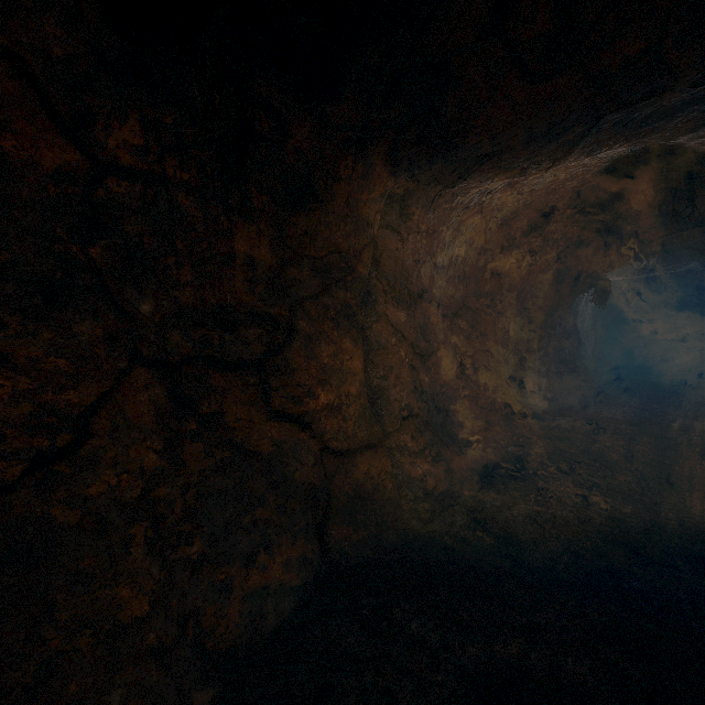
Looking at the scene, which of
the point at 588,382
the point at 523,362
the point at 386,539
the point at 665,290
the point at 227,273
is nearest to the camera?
the point at 227,273

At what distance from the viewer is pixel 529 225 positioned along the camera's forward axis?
6.95 meters

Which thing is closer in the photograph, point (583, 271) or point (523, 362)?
point (583, 271)

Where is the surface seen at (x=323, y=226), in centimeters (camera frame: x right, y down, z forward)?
(-33, -142, 396)

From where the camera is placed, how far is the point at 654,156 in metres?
5.37

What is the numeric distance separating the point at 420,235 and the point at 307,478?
12.6 feet

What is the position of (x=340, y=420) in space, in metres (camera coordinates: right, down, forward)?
(-0.14, 0.83, 4.31)

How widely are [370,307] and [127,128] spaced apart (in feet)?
11.8

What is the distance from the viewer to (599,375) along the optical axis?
15430mm

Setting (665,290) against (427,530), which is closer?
(427,530)

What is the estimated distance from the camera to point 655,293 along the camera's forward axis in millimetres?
18719

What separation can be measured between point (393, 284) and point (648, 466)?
228 inches

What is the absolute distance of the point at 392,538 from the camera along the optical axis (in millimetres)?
4004

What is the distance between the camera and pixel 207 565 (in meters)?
3.06

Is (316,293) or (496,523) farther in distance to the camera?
(496,523)

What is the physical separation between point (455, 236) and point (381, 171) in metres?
2.42

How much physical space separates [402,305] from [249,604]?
13.8 feet

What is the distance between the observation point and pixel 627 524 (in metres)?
4.26

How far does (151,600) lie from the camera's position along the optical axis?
2.52m

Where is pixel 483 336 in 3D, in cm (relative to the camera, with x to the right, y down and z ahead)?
(273, -33, 736)

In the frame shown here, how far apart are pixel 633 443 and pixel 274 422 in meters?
8.00

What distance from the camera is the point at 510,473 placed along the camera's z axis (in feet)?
21.3

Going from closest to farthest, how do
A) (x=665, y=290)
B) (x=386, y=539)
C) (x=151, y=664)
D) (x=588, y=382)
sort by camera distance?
(x=151, y=664) → (x=386, y=539) → (x=588, y=382) → (x=665, y=290)
